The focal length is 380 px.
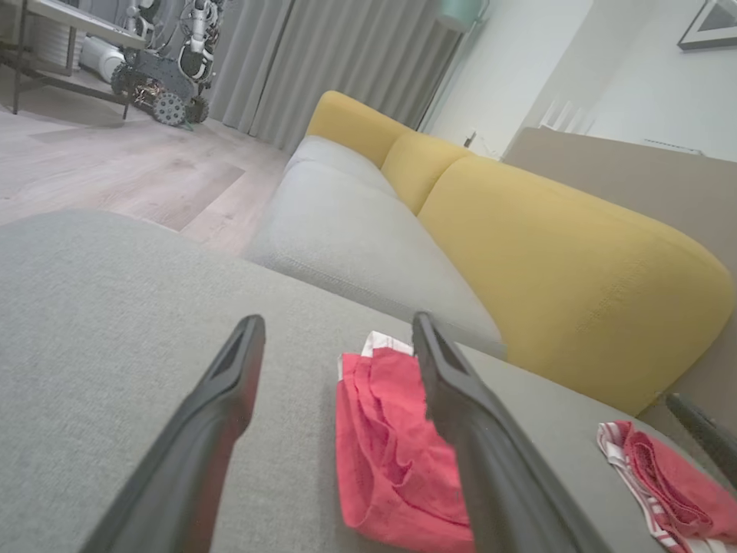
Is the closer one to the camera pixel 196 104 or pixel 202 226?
pixel 202 226

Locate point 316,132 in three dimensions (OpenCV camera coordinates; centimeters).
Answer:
(-38.3, -105.7, 278.4)

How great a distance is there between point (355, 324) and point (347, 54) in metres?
3.459

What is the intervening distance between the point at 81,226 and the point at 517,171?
1.204 meters

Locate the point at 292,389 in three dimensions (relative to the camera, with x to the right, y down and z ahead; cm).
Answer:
(-6.3, 9.4, 30.5)

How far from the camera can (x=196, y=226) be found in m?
1.329

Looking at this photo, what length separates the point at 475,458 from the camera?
0.224 ft

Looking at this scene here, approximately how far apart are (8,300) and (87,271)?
7.4 centimetres

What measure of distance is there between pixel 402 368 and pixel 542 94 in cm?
193.2

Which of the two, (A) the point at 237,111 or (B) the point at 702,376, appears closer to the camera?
(B) the point at 702,376

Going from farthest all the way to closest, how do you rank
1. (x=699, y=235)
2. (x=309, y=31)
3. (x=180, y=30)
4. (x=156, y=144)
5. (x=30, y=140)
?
(x=309, y=31) > (x=180, y=30) > (x=156, y=144) > (x=30, y=140) > (x=699, y=235)

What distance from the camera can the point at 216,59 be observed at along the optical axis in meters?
3.168

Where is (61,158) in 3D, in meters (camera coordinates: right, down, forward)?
(-1.127, -0.437, 1.279)

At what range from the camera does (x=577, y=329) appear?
748mm

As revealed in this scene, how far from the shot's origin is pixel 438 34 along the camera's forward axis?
3.328m

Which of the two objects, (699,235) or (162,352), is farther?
(699,235)

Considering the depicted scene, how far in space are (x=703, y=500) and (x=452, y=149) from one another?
1.635m

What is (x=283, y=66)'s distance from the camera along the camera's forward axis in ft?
10.731

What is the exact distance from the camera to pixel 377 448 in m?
0.238

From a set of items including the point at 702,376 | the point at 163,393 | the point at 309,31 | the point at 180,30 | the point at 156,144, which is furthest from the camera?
the point at 309,31

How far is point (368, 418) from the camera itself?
250 millimetres

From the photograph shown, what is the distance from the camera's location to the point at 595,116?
1.829 m

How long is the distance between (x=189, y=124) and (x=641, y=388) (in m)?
2.968
